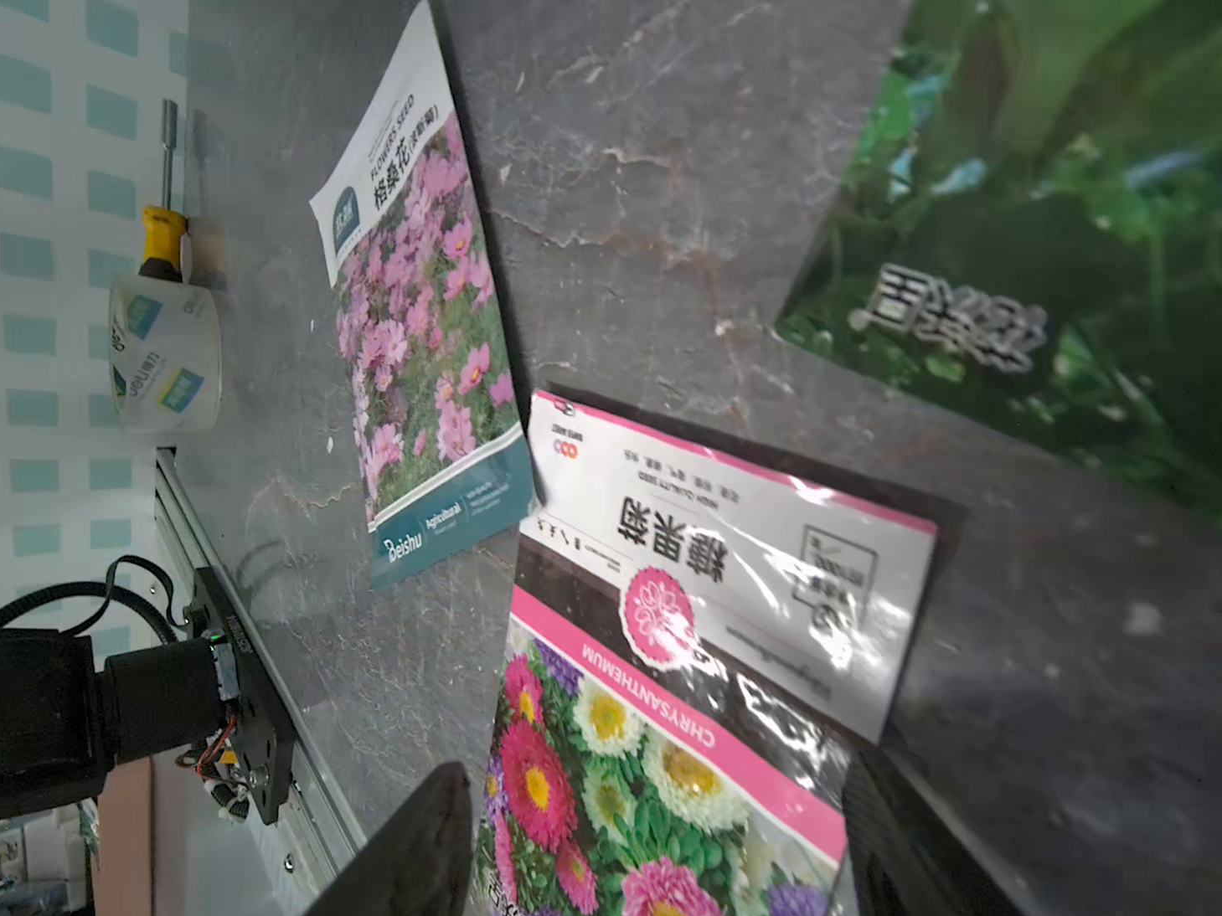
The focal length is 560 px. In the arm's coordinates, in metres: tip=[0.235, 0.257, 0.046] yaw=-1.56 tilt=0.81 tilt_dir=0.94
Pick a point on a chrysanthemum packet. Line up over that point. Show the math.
Chrysanthemum packet: pixel (672, 697)
Where the gripper would land: (765, 735)
Gap right in the image ≈ -0.025 m
Gap up in the image ≈ 0.002 m
Image right, in the arm's axes = (cos(yaw), sin(yaw)) = (cos(-1.56), sin(-1.56)) = (0.011, -1.000)
Image up, in the arm's axes = (-sin(yaw), cos(yaw)) = (1.000, 0.011)
Move = gap right · image right + gap up · image up = -0.025 · (0.011, -1.000) + 0.002 · (1.000, 0.011) = (0.002, 0.025) m
New position = tip + move = (0.235, 0.257) + (0.002, 0.025) = (0.237, 0.282) m
Length of the move = √(0.002² + 0.025²) = 0.025 m
Already lined up (within 0.02 m)? 0.025 ≥ 0.02, so no
